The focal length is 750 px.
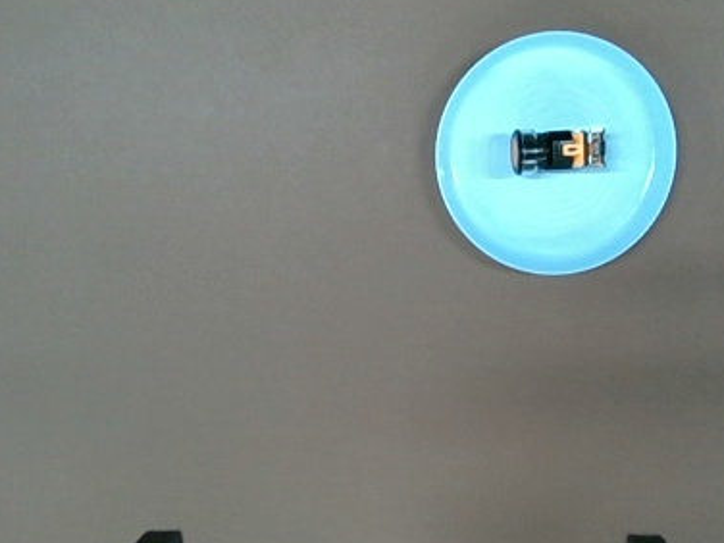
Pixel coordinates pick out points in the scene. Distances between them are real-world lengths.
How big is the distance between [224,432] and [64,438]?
14.2cm

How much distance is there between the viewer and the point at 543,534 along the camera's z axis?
629mm

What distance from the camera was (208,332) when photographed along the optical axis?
645mm

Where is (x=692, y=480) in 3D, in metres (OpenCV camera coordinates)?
(0.282, 0.179, 0.604)

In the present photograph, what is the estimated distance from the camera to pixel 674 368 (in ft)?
1.944

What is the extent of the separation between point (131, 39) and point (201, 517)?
1.330ft

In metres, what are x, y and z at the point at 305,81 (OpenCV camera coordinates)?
(-0.043, -0.150, 0.603)

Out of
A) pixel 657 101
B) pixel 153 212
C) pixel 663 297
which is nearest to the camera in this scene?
pixel 657 101

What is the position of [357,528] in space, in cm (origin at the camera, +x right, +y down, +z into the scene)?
(-0.3, 22.6, 65.3)

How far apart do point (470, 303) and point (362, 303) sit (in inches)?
3.51

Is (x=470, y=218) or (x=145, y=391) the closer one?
(x=470, y=218)

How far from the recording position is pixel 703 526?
1.995ft

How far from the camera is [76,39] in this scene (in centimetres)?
62.5

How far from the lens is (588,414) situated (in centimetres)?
60.9

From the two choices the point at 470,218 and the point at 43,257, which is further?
the point at 43,257

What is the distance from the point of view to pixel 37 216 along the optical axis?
65.1cm

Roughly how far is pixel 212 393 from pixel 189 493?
9.5cm

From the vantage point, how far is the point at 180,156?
0.626 metres

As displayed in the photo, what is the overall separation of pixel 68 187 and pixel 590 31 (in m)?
0.438

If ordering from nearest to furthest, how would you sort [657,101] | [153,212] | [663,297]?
[657,101], [663,297], [153,212]

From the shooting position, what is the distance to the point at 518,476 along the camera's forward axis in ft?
2.051

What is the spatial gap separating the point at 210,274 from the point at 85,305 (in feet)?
0.366
